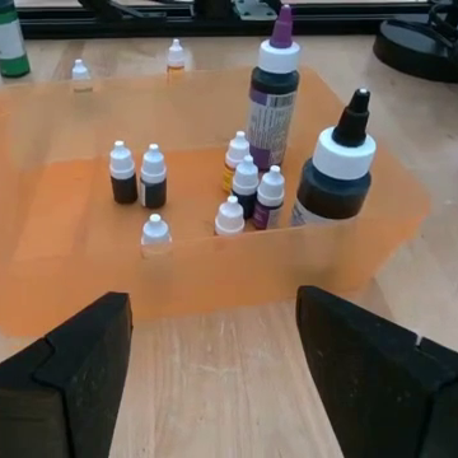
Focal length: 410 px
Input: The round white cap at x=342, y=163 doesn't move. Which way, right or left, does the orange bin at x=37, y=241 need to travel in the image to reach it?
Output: Right
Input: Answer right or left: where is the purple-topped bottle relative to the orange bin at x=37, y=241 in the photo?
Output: Right
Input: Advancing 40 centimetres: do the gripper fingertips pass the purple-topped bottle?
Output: Yep
